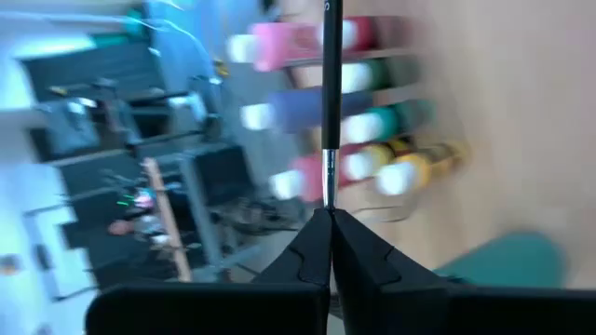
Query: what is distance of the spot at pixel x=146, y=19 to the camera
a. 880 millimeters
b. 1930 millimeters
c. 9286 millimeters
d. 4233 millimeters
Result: d
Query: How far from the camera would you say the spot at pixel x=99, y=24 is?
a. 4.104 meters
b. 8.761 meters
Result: a
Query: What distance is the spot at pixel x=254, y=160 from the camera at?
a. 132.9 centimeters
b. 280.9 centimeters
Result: b
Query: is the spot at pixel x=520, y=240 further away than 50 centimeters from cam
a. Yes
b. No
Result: b
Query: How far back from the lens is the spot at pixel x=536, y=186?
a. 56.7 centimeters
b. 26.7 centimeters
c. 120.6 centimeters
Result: b
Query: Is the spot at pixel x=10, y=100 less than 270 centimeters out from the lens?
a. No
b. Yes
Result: a
